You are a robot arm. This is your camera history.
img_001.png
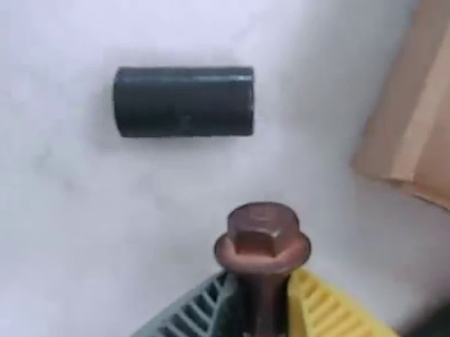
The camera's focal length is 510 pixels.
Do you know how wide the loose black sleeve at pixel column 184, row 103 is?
about 1.8 centimetres

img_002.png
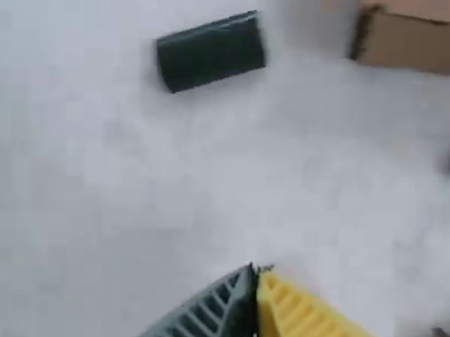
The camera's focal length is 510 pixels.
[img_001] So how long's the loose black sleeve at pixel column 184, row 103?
about 3.5 centimetres

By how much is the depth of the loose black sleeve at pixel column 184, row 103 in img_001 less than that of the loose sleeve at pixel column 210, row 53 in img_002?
2.6 centimetres

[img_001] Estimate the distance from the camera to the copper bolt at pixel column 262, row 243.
about 11.3 centimetres

